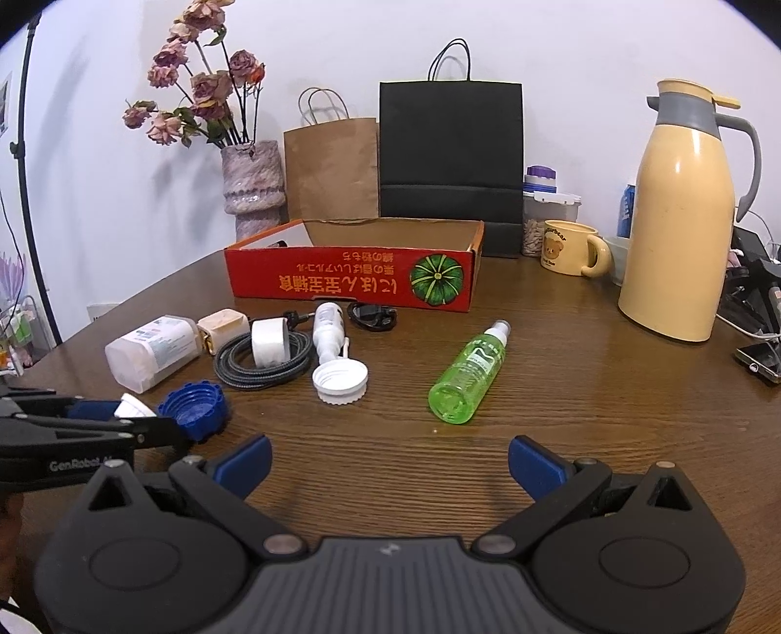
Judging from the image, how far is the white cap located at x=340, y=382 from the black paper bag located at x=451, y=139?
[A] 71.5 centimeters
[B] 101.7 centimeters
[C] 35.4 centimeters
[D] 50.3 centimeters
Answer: D
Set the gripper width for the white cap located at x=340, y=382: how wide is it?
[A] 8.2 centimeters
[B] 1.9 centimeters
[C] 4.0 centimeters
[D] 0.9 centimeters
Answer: C
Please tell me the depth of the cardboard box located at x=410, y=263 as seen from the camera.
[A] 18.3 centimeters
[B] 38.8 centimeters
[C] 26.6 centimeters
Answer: B
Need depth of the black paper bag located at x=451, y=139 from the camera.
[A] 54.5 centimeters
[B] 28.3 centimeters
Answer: A
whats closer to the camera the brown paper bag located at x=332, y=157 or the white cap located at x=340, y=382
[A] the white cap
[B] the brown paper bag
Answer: A
